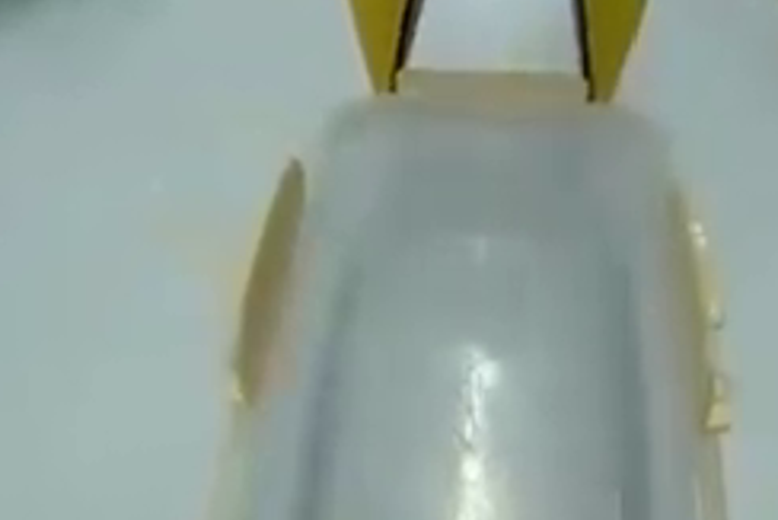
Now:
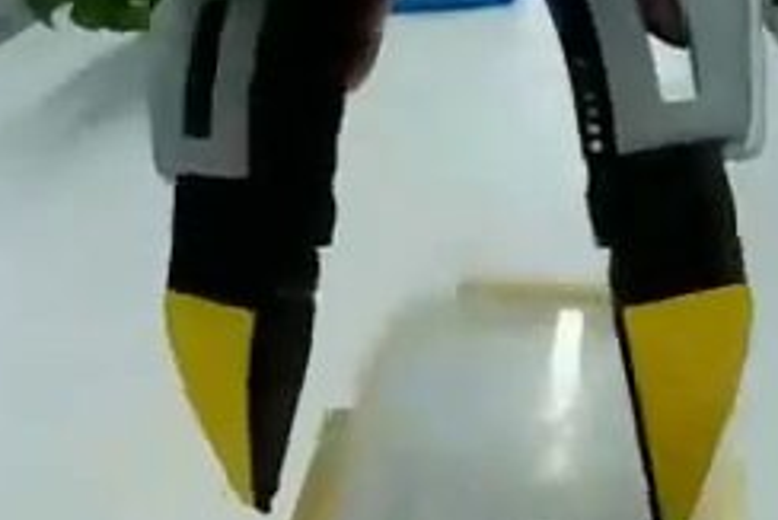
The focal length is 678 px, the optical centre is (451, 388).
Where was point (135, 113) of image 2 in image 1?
out of view
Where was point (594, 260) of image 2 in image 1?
[519, 63]
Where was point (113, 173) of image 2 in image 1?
[16, 44]
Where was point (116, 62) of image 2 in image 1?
out of view
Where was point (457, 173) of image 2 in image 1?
out of view
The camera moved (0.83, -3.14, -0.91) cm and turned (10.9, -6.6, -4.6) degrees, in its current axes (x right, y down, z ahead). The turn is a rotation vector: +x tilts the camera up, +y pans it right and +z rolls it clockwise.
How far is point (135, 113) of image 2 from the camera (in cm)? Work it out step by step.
Same point in image 1: out of view, so can't triangulate
Depth ≈ 53.4 cm
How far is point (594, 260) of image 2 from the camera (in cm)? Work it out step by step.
Same point in image 1: (519, 63)
Lens distortion: too large to triangulate
Depth ≈ 34.4 cm
